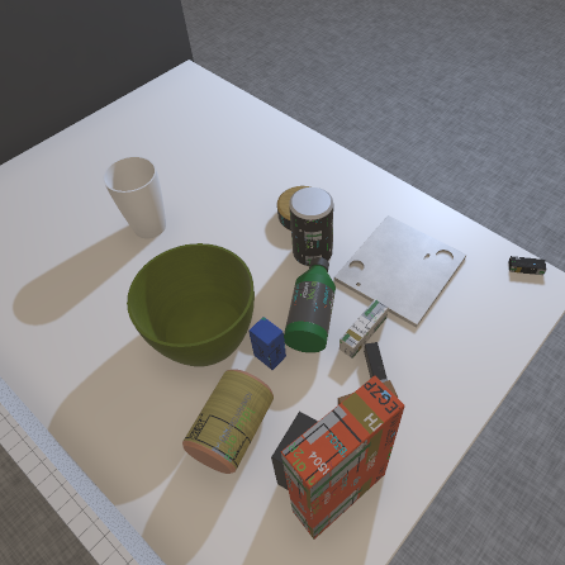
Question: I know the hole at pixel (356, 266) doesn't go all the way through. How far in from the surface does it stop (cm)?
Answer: 0.7 centimetres

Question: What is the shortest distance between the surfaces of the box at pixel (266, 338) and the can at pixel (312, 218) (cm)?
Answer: 14.8 centimetres

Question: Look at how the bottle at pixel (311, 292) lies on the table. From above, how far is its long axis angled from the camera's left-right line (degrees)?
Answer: 79°

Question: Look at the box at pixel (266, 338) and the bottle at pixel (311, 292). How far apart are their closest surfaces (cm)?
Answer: 0.7 centimetres

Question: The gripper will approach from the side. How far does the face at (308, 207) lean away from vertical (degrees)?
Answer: 90°

